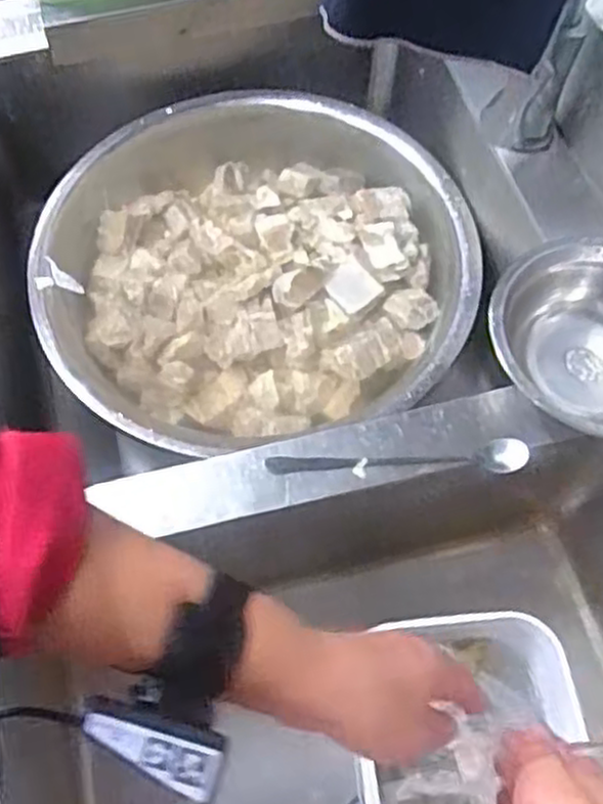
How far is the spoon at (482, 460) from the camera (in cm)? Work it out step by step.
Edge pixels: (267, 457), (531, 457)
Physical span across the line of sight: about 20.0 cm
Span in pixels = 531 - 267 = 264 px
Focal length: about 770 px
Distance from the camera = focal length * physical span / span in pixels = 770 * 20.0 / 264 = 58.3 cm
